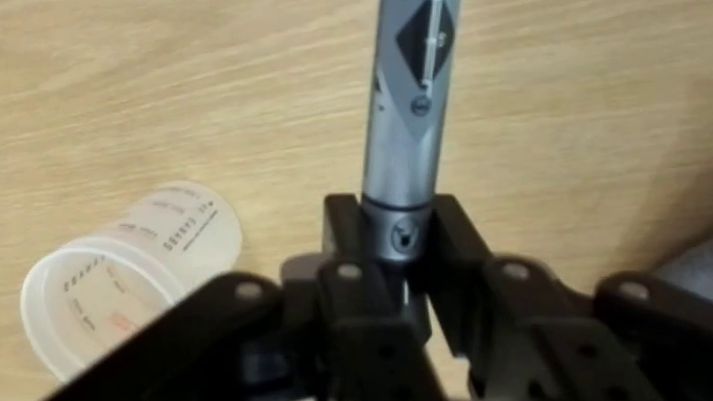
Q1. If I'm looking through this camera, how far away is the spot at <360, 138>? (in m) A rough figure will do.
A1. It's about 0.39 m away.

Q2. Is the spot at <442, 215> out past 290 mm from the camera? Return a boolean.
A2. False

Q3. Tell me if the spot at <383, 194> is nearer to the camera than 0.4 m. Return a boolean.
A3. True

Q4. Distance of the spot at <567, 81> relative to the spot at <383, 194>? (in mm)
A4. Close to 232 mm.

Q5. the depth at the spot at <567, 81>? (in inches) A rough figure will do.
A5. 14 in from the camera.

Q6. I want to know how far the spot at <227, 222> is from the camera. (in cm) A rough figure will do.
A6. Roughly 40 cm from the viewpoint.

